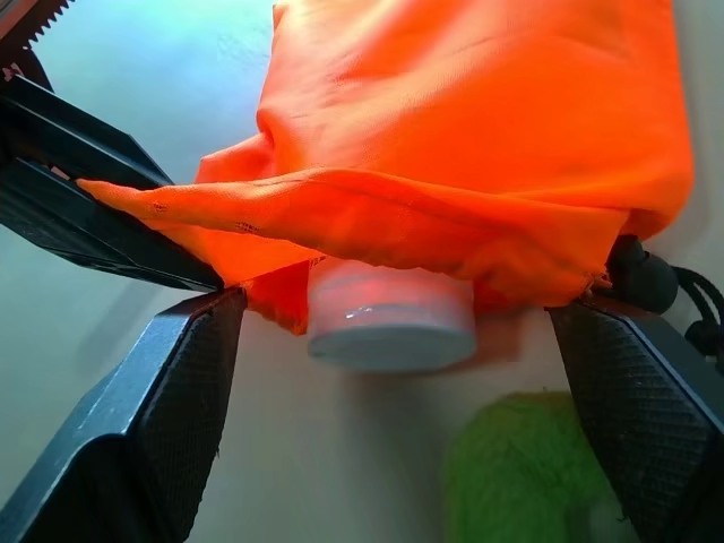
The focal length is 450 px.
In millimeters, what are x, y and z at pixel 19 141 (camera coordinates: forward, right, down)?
(101, -77, -30)

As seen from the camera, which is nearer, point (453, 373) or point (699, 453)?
point (699, 453)

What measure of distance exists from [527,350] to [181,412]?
2.98 inches

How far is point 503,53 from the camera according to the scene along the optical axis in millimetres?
96

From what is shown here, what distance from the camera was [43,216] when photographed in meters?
0.10

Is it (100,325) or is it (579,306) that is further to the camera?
(100,325)

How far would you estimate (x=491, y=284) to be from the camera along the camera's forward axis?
84mm

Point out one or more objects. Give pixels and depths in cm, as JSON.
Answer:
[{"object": "white tube", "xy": [390, 327], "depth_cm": 8.2}]

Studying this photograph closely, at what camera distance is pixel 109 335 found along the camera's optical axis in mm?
158

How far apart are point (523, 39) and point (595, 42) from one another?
15 millimetres

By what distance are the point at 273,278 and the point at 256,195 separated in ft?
0.12

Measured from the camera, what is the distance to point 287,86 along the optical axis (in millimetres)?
128

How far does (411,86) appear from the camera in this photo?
0.10 meters

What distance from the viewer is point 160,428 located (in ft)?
0.20

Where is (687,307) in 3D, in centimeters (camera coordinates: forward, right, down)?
(10.0, 7.5, 0.8)

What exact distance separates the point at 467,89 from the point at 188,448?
0.278 feet

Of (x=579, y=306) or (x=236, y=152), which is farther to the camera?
(x=236, y=152)

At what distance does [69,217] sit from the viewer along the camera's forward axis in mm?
94
